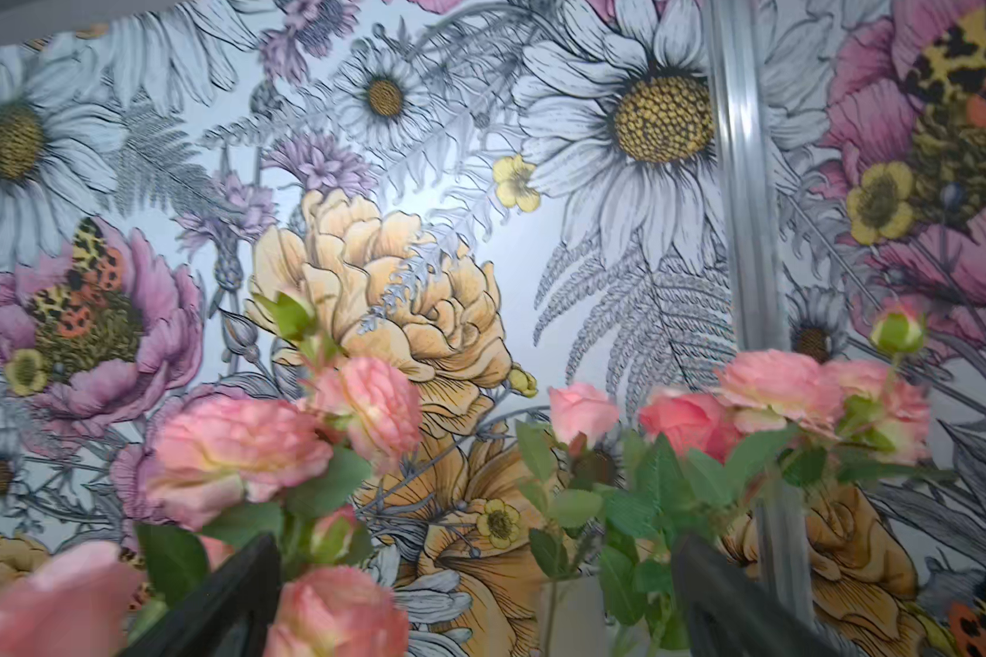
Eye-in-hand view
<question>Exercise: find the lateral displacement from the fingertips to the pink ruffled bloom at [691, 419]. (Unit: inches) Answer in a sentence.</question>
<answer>The side offset from the fingertips to the pink ruffled bloom at [691, 419] works out to 6.3 inches right.</answer>
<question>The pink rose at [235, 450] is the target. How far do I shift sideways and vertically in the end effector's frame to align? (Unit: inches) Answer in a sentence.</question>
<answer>The in-plane displacement from the gripper axis to the pink rose at [235, 450] amounts to 4.1 inches left and 1.3 inches down.</answer>
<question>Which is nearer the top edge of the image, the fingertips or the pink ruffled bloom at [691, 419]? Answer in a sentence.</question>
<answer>The pink ruffled bloom at [691, 419] is nearer the top of the image than the fingertips.</answer>
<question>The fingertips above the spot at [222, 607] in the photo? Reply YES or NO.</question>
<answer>YES.</answer>
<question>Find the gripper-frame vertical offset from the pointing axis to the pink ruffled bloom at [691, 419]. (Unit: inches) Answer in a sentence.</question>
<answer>For the arm to point straight at the pink ruffled bloom at [691, 419], its up/down shift in the gripper's own frame is 4.0 inches down.</answer>
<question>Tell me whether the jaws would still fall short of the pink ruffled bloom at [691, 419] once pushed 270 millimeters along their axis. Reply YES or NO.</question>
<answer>NO</answer>
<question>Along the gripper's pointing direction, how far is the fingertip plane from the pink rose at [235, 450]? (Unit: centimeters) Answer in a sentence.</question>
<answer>The forward distance from the fingertips along the gripper's axis to the pink rose at [235, 450] is 6.5 centimeters.</answer>
